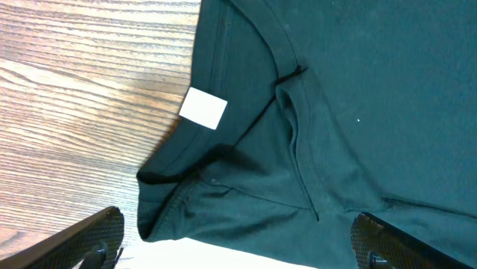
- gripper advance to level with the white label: 134 mm
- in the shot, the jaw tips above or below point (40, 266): above
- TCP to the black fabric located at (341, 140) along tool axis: 141 mm
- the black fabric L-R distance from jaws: 101 mm to the right
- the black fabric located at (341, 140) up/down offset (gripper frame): 38 mm down
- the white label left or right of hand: left
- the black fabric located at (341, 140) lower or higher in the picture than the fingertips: higher
